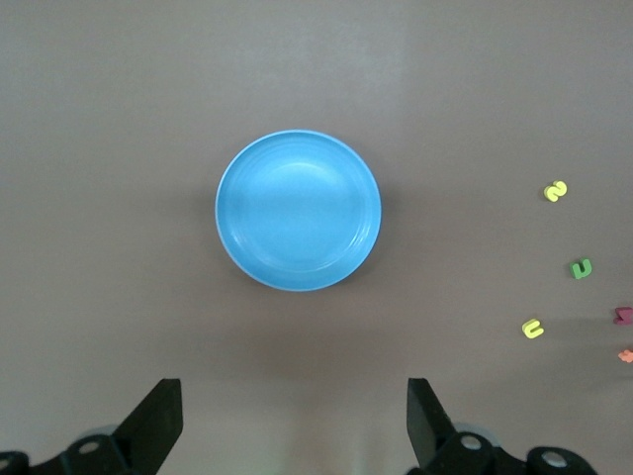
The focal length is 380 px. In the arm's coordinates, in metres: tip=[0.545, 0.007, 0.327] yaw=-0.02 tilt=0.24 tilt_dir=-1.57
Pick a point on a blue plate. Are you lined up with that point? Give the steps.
Blue plate: pixel (298, 200)
Where the gripper would land: (308, 206)
Gap right in the picture ≈ -0.013 m
Gap up in the picture ≈ 0.008 m
Picture right, in the arm's axes = (cos(yaw), sin(yaw)) = (cos(-0.02), sin(-0.02)) = (1.000, -0.020)
Picture up, in the arm's axes = (-sin(yaw), cos(yaw)) = (0.020, 1.000)
Move = gap right · picture right + gap up · picture up = -0.013 · (1.000, -0.020) + 0.008 · (0.020, 1.000) = (-0.013, 0.008) m
Goal = tip + move = (0.545, 0.007) + (-0.013, 0.008) = (0.532, 0.015) m
Length of the move = √((-0.013)² + 0.008²) = 0.015 m
Lined up (within 0.02 m)? 0.015 < 0.02, so yes
